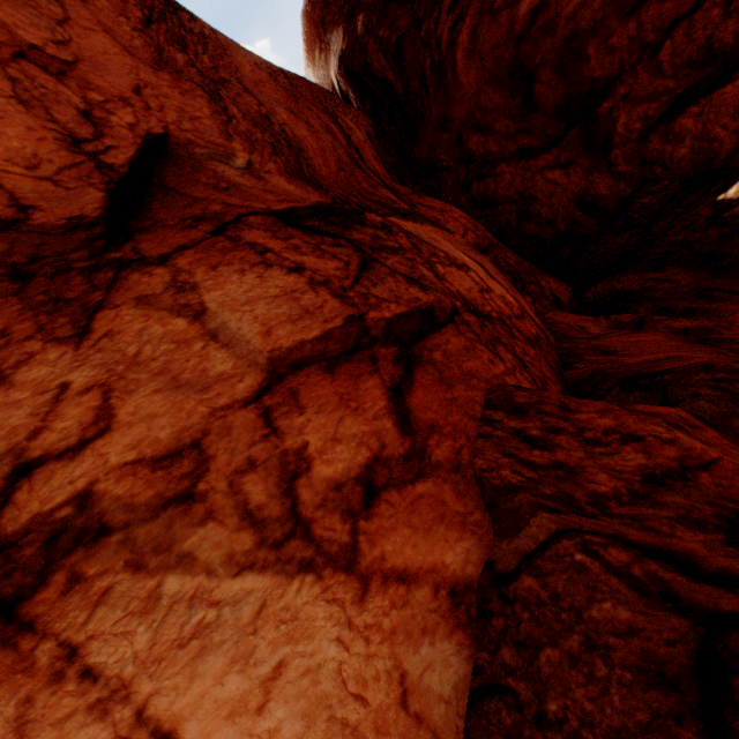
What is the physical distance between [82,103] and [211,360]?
13.8ft

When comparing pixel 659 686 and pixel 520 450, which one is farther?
pixel 520 450

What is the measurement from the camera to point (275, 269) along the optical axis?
333cm

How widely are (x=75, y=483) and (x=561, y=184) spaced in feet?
35.7

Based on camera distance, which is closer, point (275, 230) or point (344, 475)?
point (344, 475)

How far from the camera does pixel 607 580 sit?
5.17 ft

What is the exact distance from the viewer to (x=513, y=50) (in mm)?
8070

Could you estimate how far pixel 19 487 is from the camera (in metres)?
1.98

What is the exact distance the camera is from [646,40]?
6.96m

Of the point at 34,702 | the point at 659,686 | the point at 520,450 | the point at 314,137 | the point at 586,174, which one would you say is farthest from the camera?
the point at 586,174

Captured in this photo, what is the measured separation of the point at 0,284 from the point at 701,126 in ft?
36.7

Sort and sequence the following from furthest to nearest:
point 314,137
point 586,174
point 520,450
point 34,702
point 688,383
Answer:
point 586,174
point 314,137
point 688,383
point 520,450
point 34,702

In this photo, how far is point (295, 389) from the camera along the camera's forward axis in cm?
248

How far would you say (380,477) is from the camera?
2186 millimetres

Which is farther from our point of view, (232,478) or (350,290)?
(350,290)

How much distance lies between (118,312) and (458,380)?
266 cm

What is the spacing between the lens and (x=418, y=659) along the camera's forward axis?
5.85 feet

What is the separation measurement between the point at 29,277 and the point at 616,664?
4400 mm

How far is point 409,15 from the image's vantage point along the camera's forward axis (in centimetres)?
927

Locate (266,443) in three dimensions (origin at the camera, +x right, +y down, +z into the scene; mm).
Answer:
(-624, 450, 2232)

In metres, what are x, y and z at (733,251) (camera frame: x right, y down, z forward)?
(5.99, -1.95, 6.07)

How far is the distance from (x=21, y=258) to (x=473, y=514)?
13.2 ft

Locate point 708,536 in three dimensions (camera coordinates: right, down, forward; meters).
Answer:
(1.47, 0.73, 1.61)
